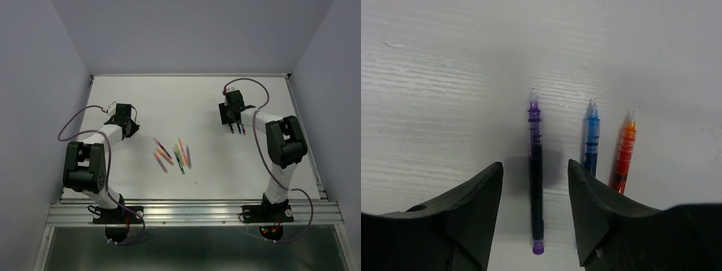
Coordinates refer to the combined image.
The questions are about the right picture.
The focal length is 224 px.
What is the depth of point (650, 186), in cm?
17.7
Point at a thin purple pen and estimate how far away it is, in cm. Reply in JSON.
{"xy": [536, 186], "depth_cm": 15.7}
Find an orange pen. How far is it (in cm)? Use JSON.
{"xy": [624, 152], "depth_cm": 16.2}
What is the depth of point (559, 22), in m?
0.142
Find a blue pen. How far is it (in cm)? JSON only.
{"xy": [591, 138], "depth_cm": 15.6}
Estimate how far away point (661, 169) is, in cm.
17.6
